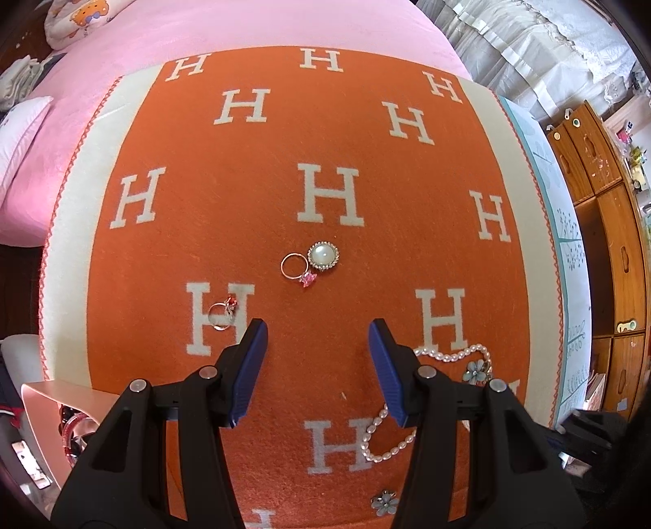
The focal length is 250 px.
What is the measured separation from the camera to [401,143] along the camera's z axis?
186 mm

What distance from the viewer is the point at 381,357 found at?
0.093m

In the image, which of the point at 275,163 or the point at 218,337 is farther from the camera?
the point at 275,163

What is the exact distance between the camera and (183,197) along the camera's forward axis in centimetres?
15.4

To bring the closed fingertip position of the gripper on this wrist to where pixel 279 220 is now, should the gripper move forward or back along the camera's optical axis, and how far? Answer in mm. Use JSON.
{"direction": "forward", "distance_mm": 27}

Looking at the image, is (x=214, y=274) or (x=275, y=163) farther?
(x=275, y=163)

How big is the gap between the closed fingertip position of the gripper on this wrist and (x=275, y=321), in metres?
0.028

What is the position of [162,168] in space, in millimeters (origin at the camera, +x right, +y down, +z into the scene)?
(-120, -68, 157)

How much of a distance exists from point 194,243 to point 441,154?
0.210 meters

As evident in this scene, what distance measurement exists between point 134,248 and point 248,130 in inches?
4.86

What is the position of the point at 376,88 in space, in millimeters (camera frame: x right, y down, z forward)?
(56, -165, 202)

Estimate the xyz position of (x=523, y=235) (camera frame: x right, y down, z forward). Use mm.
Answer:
(199, -21, 184)

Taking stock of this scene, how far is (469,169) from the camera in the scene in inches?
7.52

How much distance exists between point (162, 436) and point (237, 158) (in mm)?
172

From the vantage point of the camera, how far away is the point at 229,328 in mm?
138

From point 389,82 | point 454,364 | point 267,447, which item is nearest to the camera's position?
point 267,447

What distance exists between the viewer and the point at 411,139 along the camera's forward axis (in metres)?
0.189

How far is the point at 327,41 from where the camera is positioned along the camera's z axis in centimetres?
31.9

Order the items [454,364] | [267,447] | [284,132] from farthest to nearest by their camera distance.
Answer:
[284,132], [454,364], [267,447]

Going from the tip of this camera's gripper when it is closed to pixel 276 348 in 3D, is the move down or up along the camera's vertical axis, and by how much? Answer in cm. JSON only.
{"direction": "down", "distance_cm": 1.9}

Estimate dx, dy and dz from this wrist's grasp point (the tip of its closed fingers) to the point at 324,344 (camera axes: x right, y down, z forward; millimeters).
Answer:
(3, 17, 12)

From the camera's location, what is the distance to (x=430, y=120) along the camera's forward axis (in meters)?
0.200

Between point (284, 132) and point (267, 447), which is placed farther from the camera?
point (284, 132)

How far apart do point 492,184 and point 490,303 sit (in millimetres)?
114

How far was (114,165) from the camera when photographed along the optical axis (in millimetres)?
153

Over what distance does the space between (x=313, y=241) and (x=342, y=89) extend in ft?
0.503

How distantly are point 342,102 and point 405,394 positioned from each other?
0.217m
